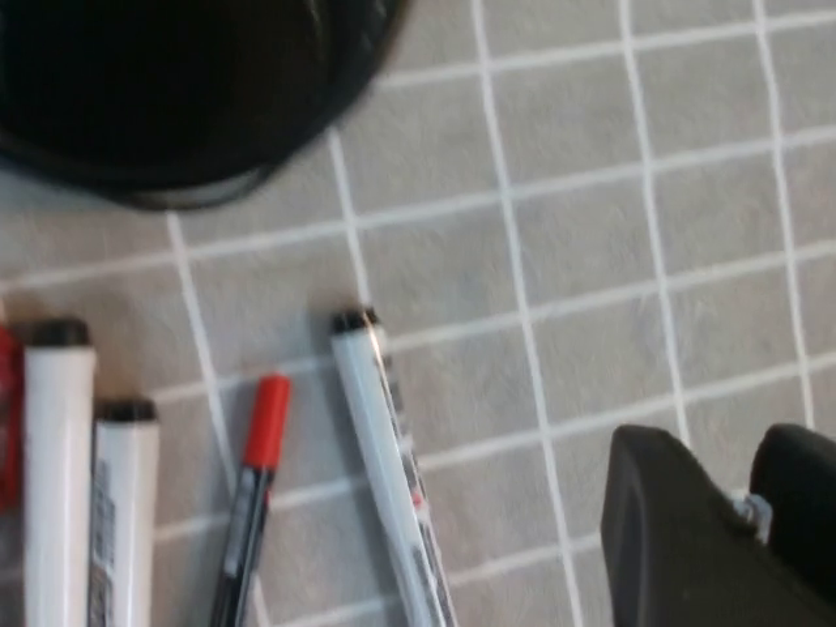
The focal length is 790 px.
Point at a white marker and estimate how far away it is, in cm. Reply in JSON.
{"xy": [358, 340], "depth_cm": 21.9}
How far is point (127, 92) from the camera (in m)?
0.208
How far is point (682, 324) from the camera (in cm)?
25.7
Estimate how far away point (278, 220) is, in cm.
22.4
